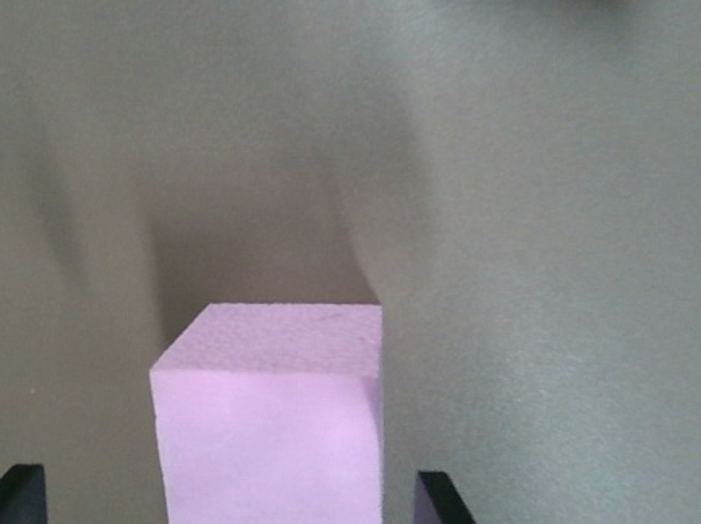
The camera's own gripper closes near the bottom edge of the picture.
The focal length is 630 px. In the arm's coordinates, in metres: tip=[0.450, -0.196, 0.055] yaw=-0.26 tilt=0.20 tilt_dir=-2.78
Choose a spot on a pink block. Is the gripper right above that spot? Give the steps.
Pink block: pixel (269, 468)
Going straight down, the gripper lands at: (234, 493)
Error right in the picture ≈ 0.010 m
Error up in the picture ≈ 0.008 m
Picture right, in the arm's axes = (cos(yaw), sin(yaw)) = (cos(-0.26), sin(-0.26)) = (0.966, -0.257)
Picture up, in the arm's axes = (-sin(yaw), cos(yaw)) = (0.257, 0.966)
Move = error right × picture right + error up × picture up = 0.010 × (0.966, -0.257) + 0.008 × (0.257, 0.966) = (0.012, 0.005) m
Target = tip + move = (0.450, -0.196) + (0.012, 0.005) = (0.462, -0.191) m
Length of the move = √(0.012² + 0.005²) = 0.013 m
Lined up (within 0.02 m)? 0.013 < 0.02, so yes
